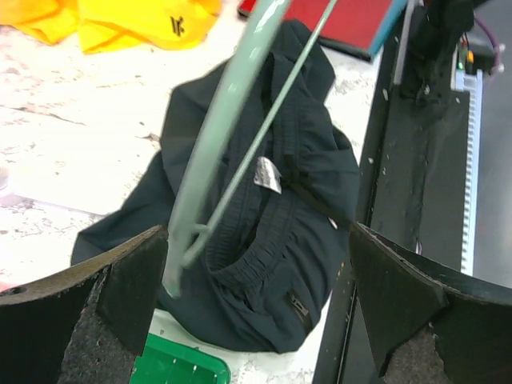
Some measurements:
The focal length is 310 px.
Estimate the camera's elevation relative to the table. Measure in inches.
Around 15.7 inches.

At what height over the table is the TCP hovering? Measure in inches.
Around 10.0 inches.

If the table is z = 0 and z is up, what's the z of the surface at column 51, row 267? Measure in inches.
Around 0.0 inches.

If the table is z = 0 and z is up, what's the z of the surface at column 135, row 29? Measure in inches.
Around 1.5 inches.

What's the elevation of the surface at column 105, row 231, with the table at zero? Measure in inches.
Around 0.8 inches.

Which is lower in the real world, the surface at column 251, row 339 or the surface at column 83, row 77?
The surface at column 83, row 77.

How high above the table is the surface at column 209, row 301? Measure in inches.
Around 1.3 inches.

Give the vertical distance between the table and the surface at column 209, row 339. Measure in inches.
Around 0.9 inches.

